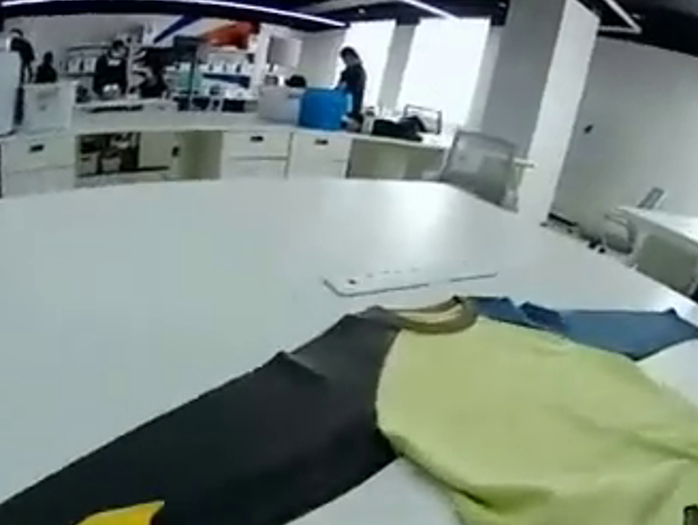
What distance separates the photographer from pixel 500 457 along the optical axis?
11.29 inches

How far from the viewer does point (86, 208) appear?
71.8cm

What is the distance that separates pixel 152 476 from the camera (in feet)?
0.786

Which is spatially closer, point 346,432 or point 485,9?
point 346,432

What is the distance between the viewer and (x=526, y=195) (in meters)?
4.303

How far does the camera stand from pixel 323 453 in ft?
0.929

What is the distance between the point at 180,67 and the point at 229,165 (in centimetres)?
374.4

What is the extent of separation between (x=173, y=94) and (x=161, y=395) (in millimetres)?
5722

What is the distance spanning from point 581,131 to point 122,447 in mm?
5432

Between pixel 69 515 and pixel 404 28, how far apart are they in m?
6.617

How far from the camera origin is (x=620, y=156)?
14.000 feet

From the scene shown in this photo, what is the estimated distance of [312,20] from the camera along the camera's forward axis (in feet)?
20.268

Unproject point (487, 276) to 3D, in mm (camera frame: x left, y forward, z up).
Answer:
(-210, 662, -19)

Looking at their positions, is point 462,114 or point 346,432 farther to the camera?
point 462,114

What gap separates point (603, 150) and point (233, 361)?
5184mm

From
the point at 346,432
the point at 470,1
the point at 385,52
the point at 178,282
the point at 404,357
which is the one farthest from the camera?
the point at 385,52

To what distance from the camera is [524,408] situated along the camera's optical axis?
0.351 meters

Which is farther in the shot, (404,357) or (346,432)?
(404,357)

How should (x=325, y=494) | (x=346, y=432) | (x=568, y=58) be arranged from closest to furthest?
(x=325, y=494)
(x=346, y=432)
(x=568, y=58)

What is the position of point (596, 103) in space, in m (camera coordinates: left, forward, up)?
(-2.749, 4.414, 1.946)

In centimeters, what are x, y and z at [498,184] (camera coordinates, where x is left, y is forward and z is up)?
(-101.9, 298.5, 56.2)

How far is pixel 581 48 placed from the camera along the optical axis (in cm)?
387.0

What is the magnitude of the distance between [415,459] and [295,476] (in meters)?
0.083
